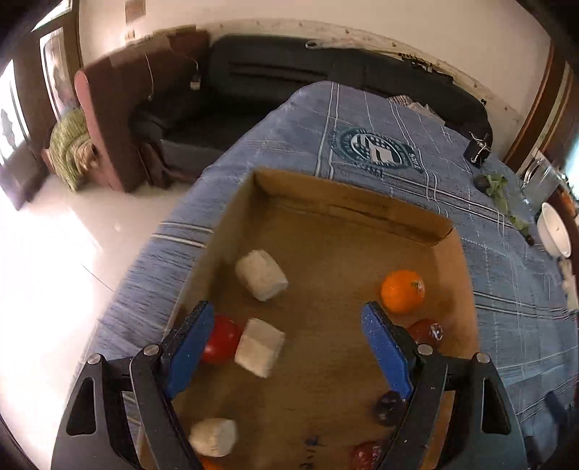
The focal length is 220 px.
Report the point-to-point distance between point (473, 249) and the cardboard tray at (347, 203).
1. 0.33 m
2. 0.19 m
2

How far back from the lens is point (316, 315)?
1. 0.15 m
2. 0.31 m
1

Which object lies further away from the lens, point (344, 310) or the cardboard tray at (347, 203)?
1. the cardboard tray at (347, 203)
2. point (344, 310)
1

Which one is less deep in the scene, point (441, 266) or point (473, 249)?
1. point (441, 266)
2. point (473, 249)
1

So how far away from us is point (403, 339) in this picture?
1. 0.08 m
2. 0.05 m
1

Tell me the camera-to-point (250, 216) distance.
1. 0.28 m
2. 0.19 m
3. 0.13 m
2

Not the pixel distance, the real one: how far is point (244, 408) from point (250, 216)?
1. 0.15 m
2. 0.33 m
1

